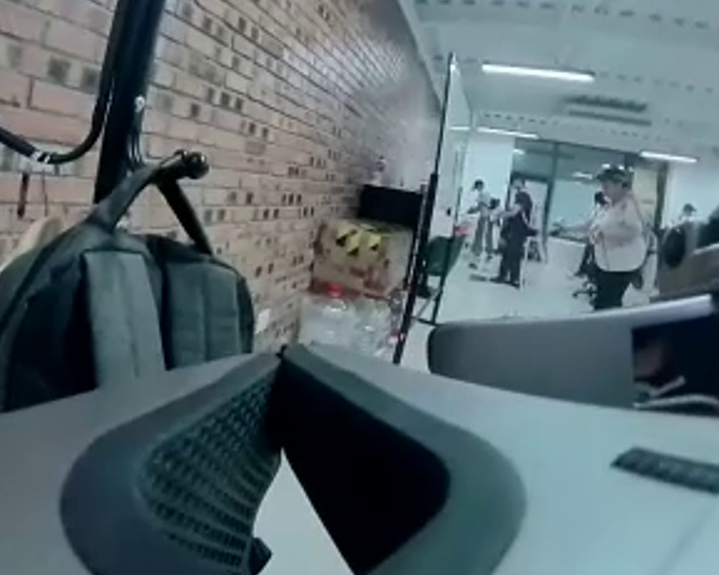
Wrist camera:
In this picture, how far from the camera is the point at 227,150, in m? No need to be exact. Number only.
1.02
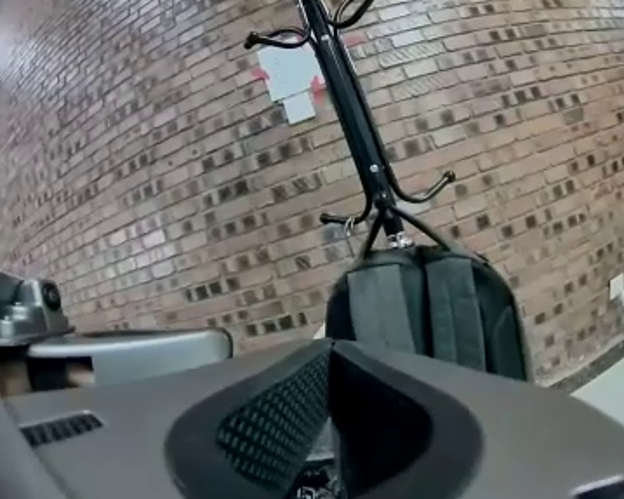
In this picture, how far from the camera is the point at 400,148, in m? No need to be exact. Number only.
0.73
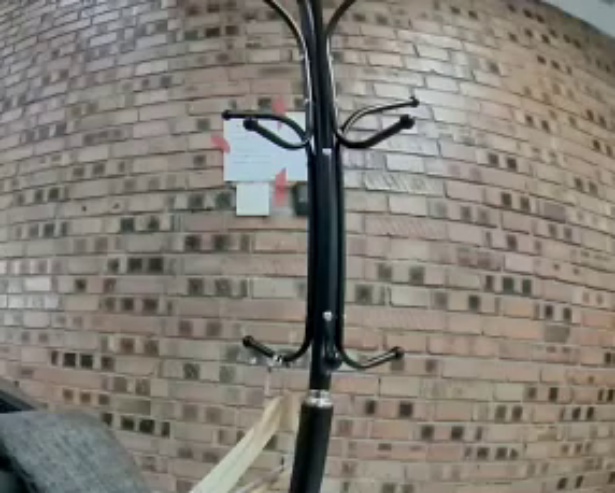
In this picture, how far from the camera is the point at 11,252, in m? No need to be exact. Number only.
0.77
